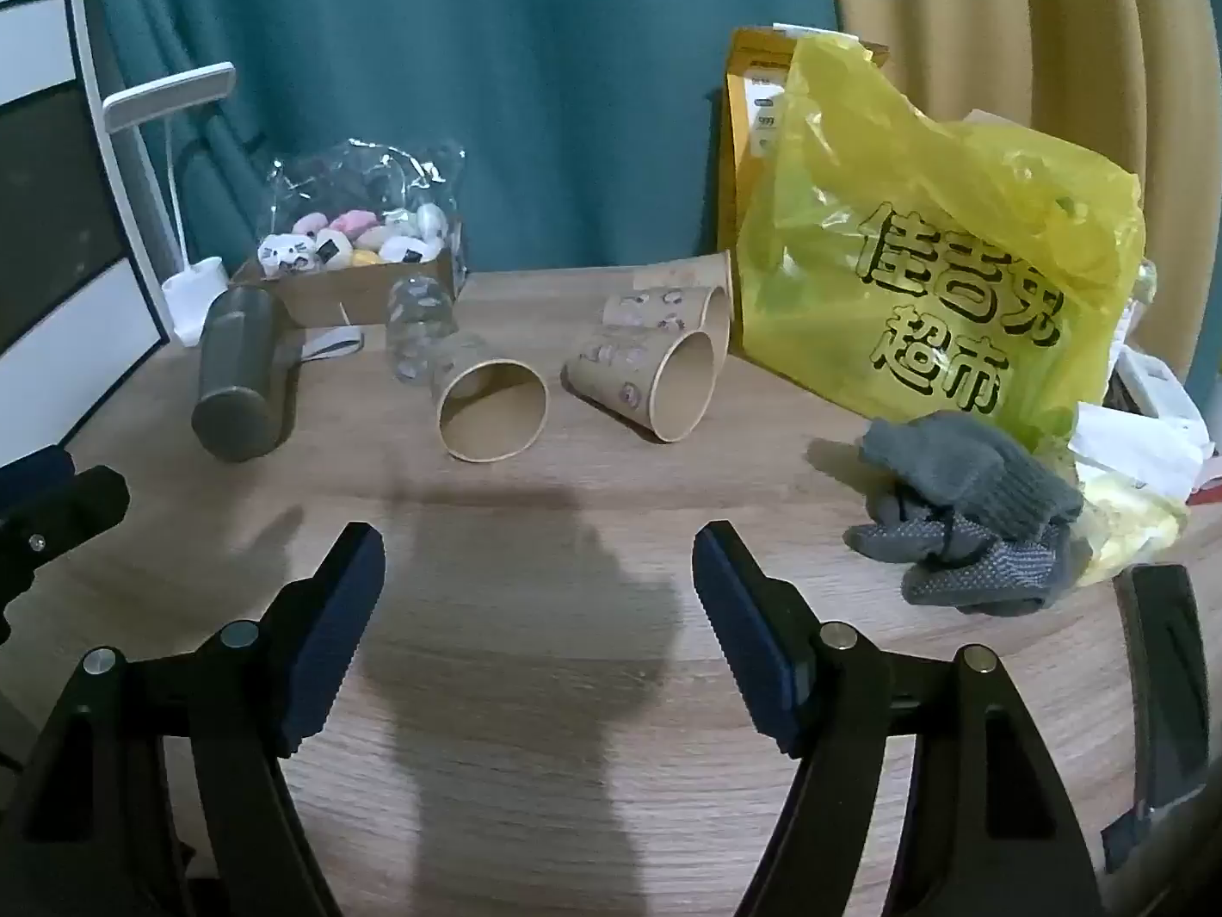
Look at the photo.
If this photo were flipped top to bottom, would the paper cup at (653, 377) appear to the right or left of the white desk lamp?
Right.
Is the claim 'the paper cup is nearer the camera than the white desk lamp' true?
Yes.
If the white desk lamp gets towed away from the middle of the image, which side goes first, left or right?
Left.
From the middle of the image, which direction, right or left, should a sideways sweep go so that it meets the yellow plastic bag at (921, 264) on its way to the border?
Right.
Towing the white desk lamp and the paper cup away from the lens together, is the paper cup the trailing one?
Yes.
